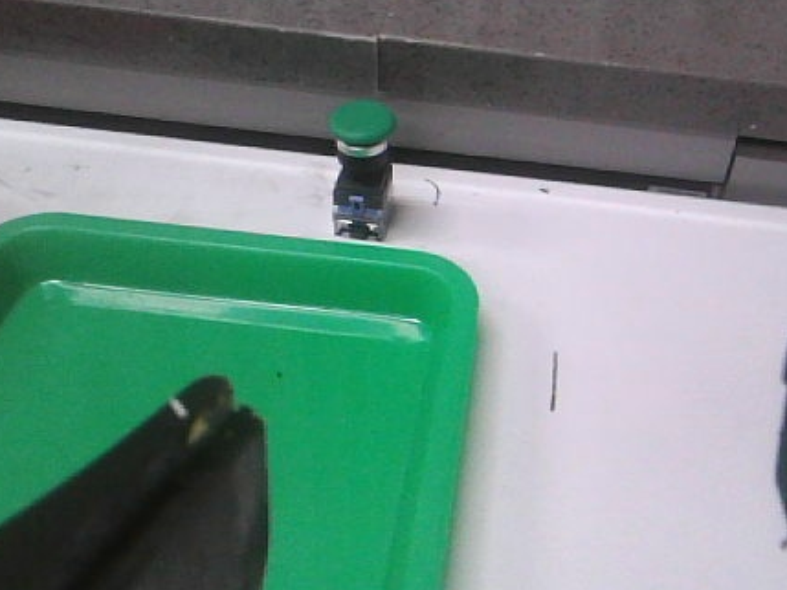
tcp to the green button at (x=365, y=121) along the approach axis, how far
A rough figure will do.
About 38 cm.
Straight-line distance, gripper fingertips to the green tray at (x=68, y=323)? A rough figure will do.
41 cm.
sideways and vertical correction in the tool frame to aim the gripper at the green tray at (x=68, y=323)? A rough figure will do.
You'd move 22 cm left and 16 cm down.
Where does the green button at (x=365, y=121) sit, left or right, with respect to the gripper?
Easy: left.
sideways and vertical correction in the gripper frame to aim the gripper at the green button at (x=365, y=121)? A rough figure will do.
You'd move 8 cm left and 7 cm down.
